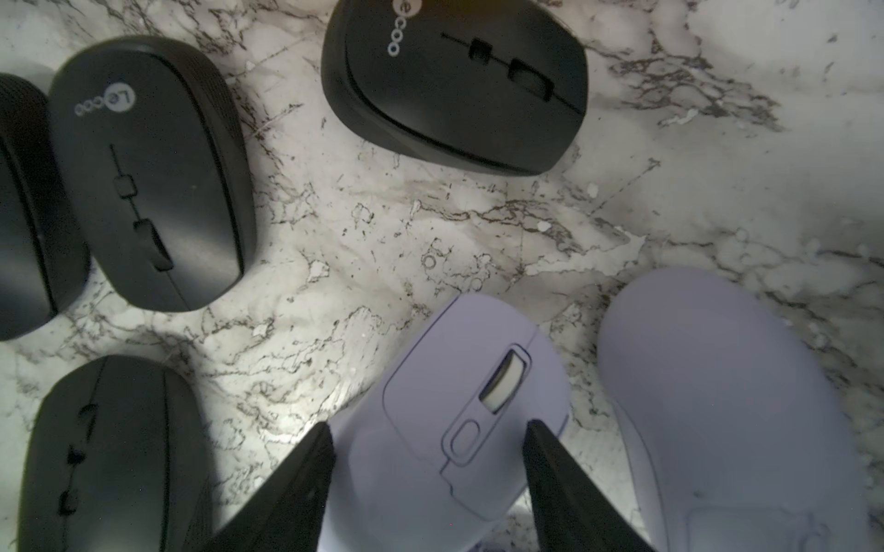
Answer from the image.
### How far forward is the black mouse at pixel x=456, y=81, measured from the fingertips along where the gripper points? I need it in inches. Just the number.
1.9

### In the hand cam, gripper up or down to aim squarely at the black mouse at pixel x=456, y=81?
up

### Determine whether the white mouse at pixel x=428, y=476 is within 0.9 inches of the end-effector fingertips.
yes

